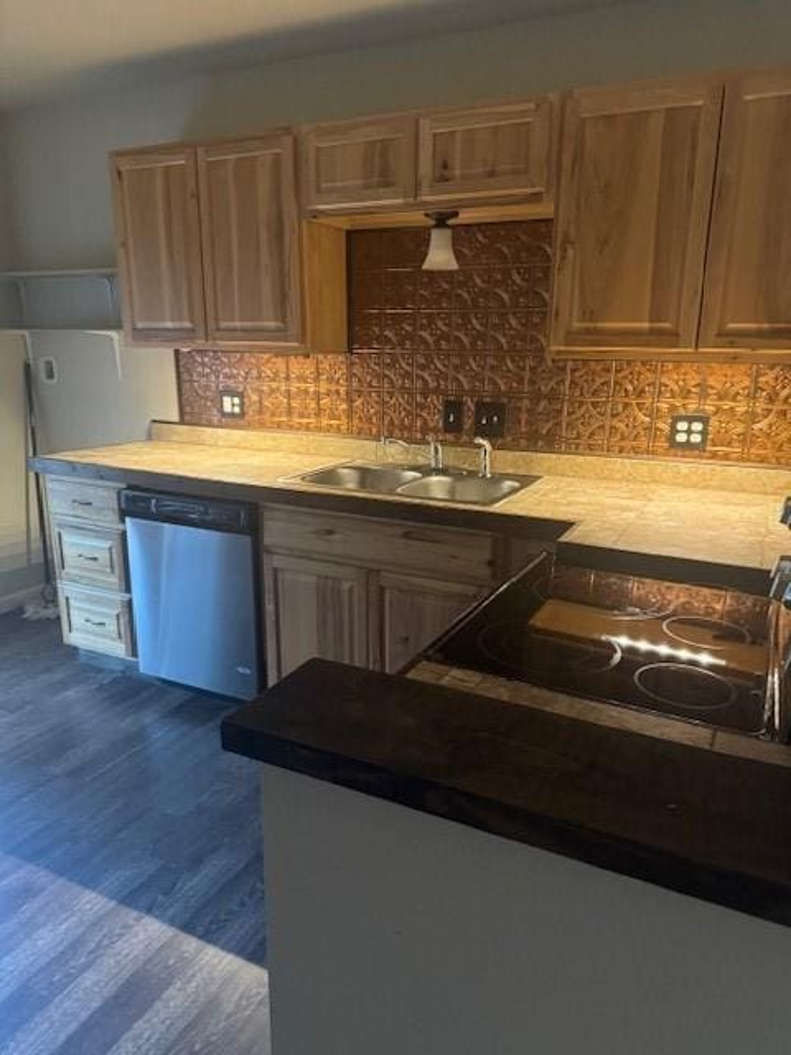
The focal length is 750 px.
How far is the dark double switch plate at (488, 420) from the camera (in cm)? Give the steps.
Edge pixels: (489, 400), (489, 440)
Actual size ≈ 14.8 cm
Size in the image = 440 − 400 = 40 px
Distance from the camera = focal length × actual size / size in the image = 750 × 14.8 / 40 = 277.5 cm
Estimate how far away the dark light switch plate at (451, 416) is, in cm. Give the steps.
Edge pixels: (453, 397), (453, 434)
Actual size ≈ 14.1 cm
Size in the image = 434 − 397 = 37 px
Distance from the camera = focal length × actual size / size in the image = 750 × 14.1 / 37 = 285.8 cm
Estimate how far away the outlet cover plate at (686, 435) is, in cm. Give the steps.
Edge pixels: (668, 432), (709, 432)
Actual size ≈ 13.3 cm
Size in the image = 709 − 668 = 41 px
Distance from the camera = focal length × actual size / size in the image = 750 × 13.3 / 41 = 243.3 cm
